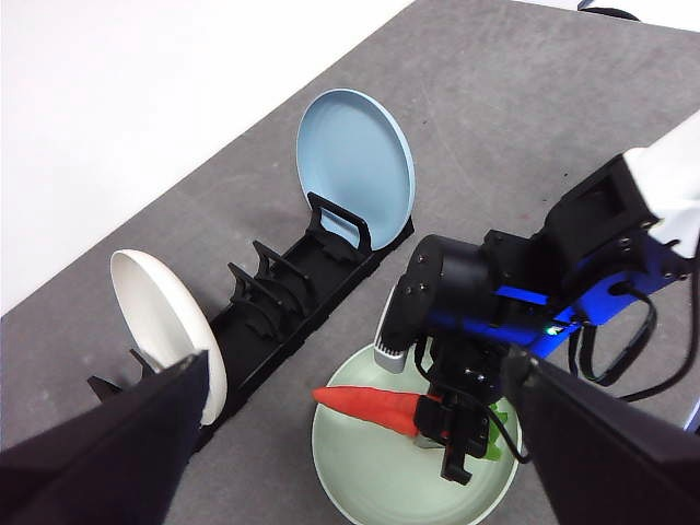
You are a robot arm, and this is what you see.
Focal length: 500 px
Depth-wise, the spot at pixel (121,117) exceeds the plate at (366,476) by 26.7 cm.
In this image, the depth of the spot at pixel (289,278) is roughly 62.9 cm.
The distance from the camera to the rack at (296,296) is 59.9 cm.
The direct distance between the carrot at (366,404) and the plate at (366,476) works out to 10.2 cm.
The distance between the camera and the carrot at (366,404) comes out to 41.5 cm.
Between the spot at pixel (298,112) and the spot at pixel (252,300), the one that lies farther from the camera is the spot at pixel (298,112).
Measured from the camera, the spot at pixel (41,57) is 63.7 cm away.
